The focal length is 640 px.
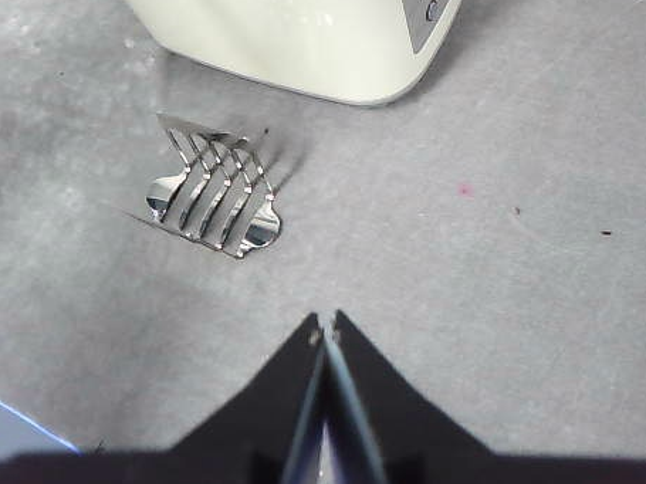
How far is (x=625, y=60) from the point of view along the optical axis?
431mm

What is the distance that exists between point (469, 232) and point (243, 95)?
8.45 inches

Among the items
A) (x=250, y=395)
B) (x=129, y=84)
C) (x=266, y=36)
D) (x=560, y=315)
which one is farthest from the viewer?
(x=129, y=84)

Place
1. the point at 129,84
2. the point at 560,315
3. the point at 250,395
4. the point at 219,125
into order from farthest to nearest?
the point at 129,84 > the point at 219,125 > the point at 560,315 > the point at 250,395

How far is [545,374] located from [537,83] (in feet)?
0.658

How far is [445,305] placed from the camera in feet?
1.318

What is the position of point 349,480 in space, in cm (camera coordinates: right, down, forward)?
(0.4, 3.7, 10.1)

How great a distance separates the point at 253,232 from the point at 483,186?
162 mm

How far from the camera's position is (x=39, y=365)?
1.518ft

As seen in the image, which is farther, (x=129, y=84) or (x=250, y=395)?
(x=129, y=84)

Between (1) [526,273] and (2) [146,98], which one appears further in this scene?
(2) [146,98]

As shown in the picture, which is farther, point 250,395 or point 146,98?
point 146,98

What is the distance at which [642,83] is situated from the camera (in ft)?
1.382

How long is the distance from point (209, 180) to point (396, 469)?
42.9 centimetres

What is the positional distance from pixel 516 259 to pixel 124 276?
276mm

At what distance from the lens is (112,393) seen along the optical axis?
1.443ft

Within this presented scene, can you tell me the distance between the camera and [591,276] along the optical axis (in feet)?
1.263

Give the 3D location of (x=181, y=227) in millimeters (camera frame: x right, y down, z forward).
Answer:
(-105, -11, 474)

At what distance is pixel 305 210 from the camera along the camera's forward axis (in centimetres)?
45.3

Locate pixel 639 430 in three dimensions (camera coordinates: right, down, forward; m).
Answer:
(0.169, 0.101, 0.350)

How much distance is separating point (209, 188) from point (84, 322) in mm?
131

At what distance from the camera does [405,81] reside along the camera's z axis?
1.428ft

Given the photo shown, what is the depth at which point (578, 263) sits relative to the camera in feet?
1.278
